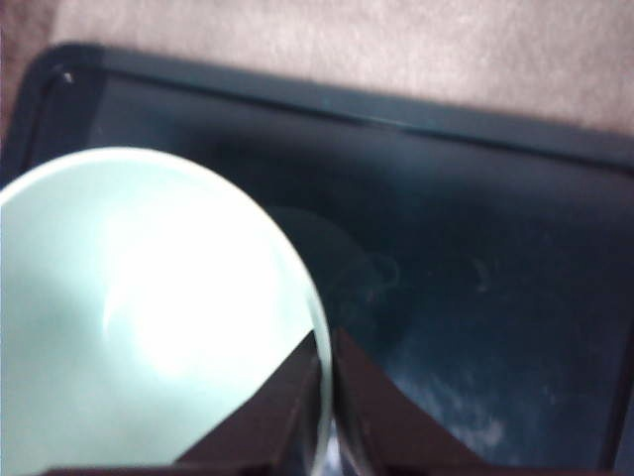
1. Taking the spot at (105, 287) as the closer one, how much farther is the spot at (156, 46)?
The spot at (156, 46) sits deeper in the scene than the spot at (105, 287), by 34 mm.
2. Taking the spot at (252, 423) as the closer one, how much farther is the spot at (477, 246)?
The spot at (477, 246) sits deeper in the scene than the spot at (252, 423), by 76 mm.
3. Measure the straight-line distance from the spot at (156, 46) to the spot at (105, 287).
Between the spot at (156, 46) and the spot at (105, 287), the distance is 104 mm.
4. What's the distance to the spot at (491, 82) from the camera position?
From the viewpoint of this photo, the spot at (491, 82) is 158 mm away.
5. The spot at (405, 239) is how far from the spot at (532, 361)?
The 3D distance between the spot at (532, 361) and the spot at (405, 239) comes to 57 mm.
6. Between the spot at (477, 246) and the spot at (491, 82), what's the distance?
The distance separating the spot at (477, 246) and the spot at (491, 82) is roughly 58 mm.
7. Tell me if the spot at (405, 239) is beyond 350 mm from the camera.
No.
